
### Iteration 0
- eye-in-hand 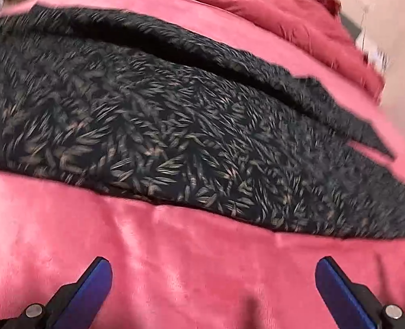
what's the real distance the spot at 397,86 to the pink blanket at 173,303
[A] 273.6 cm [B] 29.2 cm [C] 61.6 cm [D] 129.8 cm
[A]

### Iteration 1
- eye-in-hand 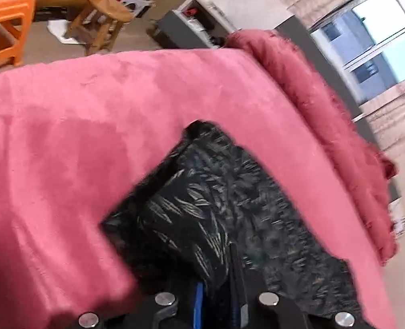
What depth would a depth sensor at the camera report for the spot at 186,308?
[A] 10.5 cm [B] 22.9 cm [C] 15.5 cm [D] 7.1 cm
[D]
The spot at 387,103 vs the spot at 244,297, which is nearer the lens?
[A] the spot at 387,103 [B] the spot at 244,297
[B]

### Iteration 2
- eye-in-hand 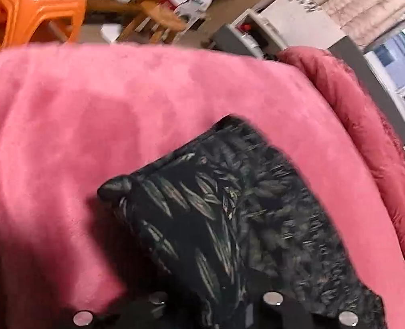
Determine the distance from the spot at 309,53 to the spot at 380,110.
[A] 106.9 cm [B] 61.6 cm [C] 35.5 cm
[A]
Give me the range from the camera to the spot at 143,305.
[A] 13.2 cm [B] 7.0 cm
[B]
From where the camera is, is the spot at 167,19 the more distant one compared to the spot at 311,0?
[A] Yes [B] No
[B]
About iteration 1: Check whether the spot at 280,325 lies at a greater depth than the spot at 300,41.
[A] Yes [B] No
[B]
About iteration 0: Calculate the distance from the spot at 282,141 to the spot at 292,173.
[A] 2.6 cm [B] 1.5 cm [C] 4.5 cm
[C]
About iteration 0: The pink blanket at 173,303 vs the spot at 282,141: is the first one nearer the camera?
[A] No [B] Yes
[B]
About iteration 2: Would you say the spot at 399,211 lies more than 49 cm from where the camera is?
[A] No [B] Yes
[B]
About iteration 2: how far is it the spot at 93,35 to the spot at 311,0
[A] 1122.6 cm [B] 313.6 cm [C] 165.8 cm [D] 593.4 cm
[C]
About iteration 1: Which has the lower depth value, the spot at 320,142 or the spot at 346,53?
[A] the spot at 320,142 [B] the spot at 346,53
[A]
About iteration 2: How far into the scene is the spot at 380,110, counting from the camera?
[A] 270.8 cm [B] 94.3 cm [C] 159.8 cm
[C]
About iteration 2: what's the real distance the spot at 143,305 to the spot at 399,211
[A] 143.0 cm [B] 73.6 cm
[A]
